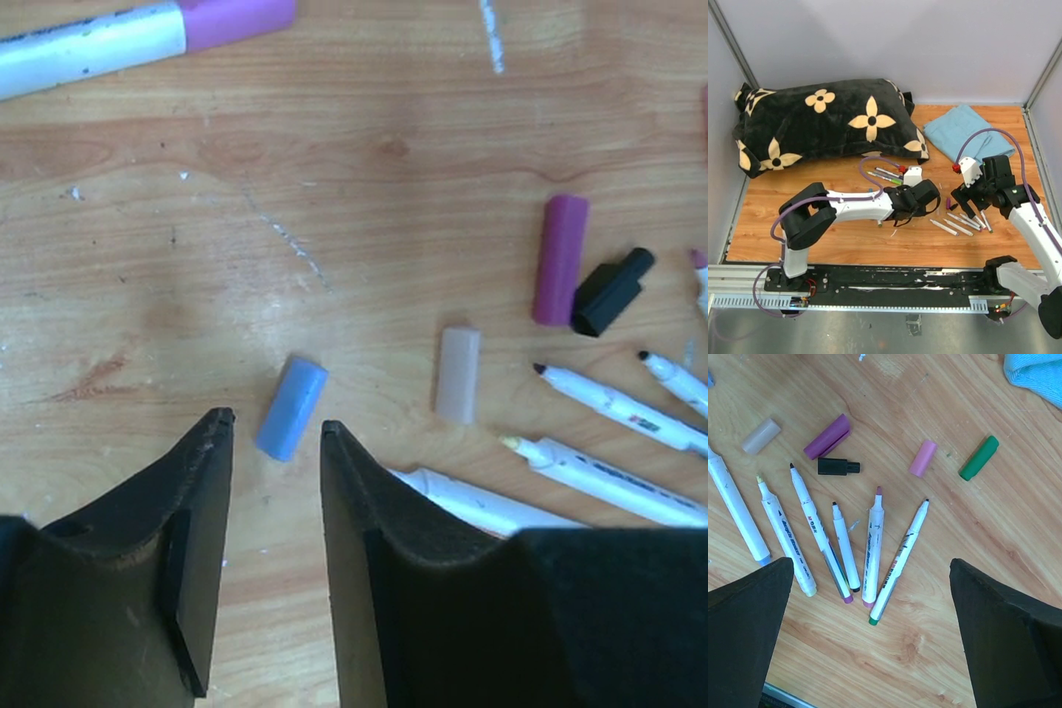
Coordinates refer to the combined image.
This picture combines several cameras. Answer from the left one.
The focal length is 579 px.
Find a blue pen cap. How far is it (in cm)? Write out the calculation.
Pixel: (291, 409)
Opposite edges: (272, 457), (309, 361)
Apparent size = √((309 - 272)² + (457 - 361)²) = 103 px
Actual size ≈ 3.1 cm
Distance from the camera = focal length × actual size / apparent size = 579 × 3.1 / 103 = 17.4 cm
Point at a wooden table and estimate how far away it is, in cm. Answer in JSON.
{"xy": [93, 265], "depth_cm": 15.9}
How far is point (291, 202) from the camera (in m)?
0.169
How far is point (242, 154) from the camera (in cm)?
16.3
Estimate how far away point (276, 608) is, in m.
0.195
